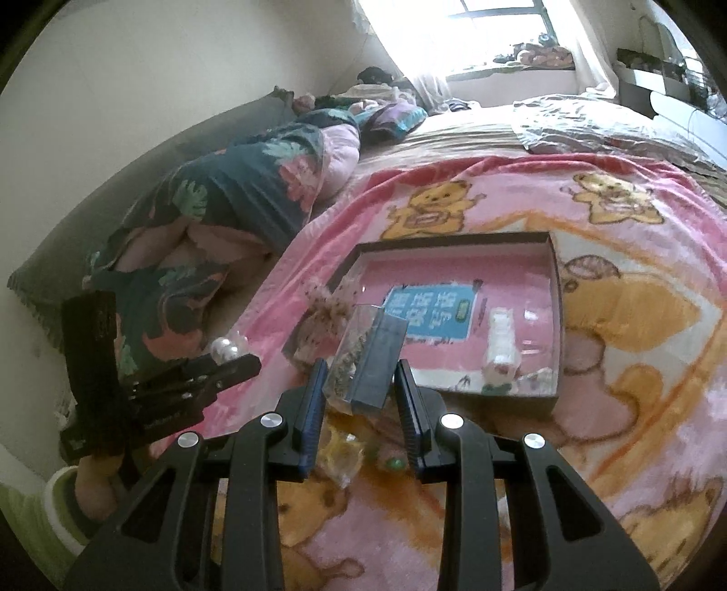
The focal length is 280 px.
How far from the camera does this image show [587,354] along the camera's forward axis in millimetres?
201

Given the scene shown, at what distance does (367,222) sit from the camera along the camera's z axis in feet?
1.914

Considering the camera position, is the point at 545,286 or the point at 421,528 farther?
the point at 545,286

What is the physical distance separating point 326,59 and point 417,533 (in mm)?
3258

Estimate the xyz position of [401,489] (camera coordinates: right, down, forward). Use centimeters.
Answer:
(3.4, 15.8, 19.0)

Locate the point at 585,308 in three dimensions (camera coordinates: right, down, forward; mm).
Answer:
(248, 11, 235)

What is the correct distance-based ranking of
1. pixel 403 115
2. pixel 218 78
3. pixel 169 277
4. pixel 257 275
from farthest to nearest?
pixel 218 78 → pixel 403 115 → pixel 257 275 → pixel 169 277

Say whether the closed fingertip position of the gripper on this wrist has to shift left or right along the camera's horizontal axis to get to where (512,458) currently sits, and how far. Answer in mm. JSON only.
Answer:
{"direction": "right", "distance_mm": 43}

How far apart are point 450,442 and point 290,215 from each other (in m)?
0.581

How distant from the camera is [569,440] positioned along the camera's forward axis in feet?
0.520

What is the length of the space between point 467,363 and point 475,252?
0.568 ft

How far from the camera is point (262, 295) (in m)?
0.524

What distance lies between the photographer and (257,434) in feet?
0.228

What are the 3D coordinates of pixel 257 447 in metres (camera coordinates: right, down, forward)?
(-0.028, 0.040, 0.064)

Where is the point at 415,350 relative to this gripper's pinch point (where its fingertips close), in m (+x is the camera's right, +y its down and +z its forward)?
(0.058, 0.020, 0.168)

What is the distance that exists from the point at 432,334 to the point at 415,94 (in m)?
2.505

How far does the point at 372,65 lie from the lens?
198.6 centimetres

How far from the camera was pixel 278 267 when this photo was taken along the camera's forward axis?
553 mm

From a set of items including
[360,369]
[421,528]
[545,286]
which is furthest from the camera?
[545,286]

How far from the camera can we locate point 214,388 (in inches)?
6.58

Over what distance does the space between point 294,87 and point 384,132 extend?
5.029ft

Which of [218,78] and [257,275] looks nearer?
[257,275]

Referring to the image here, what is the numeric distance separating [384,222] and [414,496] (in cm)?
48.3

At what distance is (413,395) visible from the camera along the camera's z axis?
0.303 ft

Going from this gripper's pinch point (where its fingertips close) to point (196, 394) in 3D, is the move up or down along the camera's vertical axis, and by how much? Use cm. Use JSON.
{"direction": "down", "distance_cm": 2.5}

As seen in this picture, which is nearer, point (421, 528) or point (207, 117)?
point (421, 528)

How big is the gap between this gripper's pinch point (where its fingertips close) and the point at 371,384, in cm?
2.0
